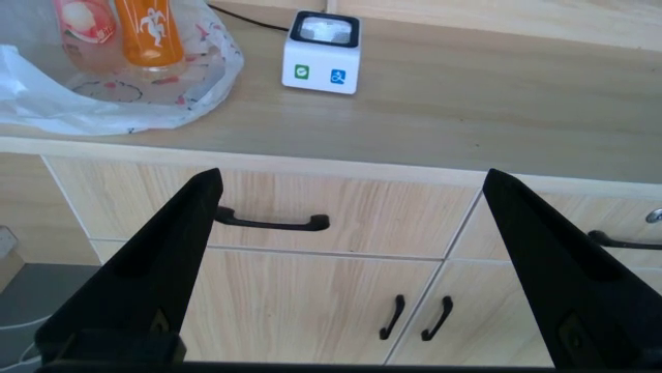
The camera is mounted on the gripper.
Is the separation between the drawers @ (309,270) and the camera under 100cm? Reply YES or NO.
YES.
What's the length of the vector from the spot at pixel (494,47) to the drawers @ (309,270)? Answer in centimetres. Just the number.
54.3
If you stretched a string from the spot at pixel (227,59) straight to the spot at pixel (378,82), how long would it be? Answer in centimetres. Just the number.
20.4
